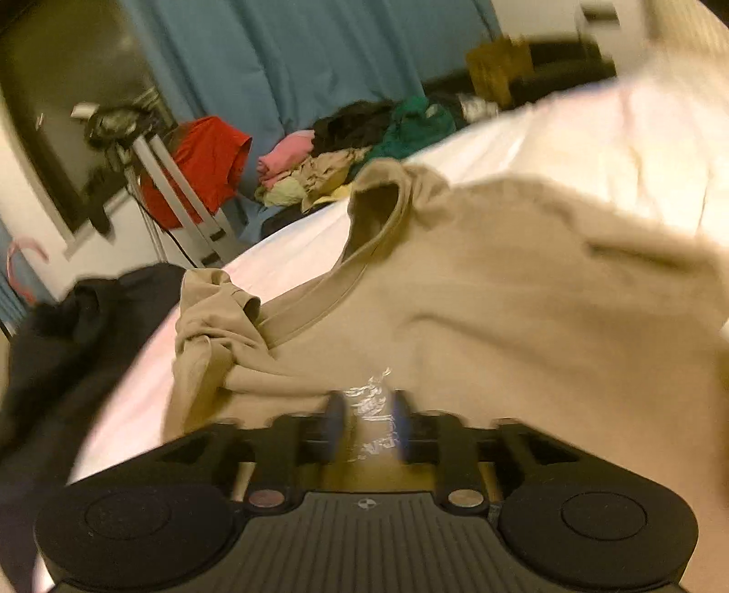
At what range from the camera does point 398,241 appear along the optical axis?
0.224 metres

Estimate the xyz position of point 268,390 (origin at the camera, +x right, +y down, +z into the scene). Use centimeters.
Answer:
(-5.1, 4.1, 16.5)

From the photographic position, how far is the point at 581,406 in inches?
4.36

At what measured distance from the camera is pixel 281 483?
2.43 inches

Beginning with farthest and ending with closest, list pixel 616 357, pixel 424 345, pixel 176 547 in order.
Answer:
pixel 424 345, pixel 616 357, pixel 176 547

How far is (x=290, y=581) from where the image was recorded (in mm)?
37

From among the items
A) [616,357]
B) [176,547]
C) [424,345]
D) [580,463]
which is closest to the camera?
[176,547]

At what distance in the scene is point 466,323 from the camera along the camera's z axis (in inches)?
6.25

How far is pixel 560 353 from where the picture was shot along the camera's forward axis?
12.9cm

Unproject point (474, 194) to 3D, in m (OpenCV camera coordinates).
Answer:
(0.077, -0.083, 0.224)

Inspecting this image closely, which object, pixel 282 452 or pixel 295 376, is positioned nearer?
pixel 282 452

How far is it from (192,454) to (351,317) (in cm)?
13.3

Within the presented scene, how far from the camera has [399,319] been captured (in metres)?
0.180

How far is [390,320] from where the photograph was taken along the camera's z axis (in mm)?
183

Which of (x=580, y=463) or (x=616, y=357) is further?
(x=616, y=357)

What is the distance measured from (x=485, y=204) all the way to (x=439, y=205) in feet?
0.105

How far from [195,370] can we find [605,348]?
0.657ft

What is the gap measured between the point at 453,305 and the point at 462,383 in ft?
0.147

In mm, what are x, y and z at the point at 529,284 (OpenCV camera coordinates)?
(83, -13, 158)

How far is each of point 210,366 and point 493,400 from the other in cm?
13.8

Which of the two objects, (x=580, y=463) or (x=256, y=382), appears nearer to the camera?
(x=580, y=463)

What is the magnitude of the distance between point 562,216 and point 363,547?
0.202 meters

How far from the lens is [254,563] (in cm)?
3.9
